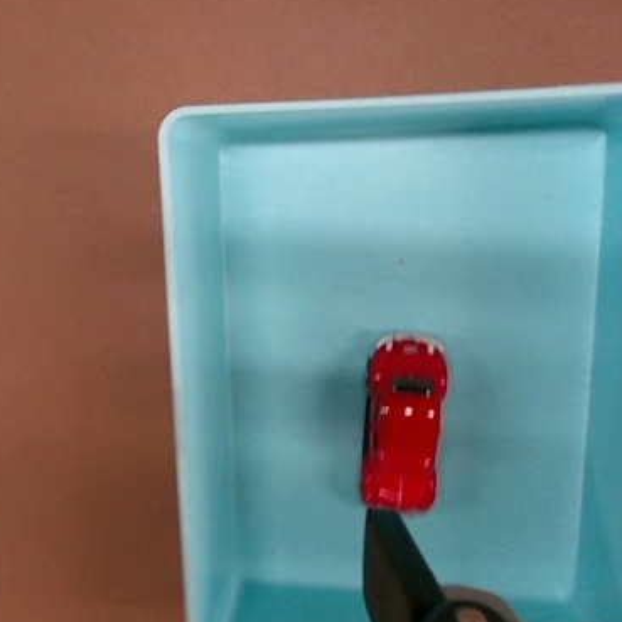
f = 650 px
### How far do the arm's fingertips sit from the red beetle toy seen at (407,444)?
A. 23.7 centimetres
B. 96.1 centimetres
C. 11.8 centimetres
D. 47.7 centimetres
A.

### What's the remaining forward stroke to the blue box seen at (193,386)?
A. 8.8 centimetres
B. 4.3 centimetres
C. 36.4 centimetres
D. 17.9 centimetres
D.

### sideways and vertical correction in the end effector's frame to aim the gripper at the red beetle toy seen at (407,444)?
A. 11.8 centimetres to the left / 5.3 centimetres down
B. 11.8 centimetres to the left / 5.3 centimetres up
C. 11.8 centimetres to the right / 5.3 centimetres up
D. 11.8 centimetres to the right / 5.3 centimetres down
D.

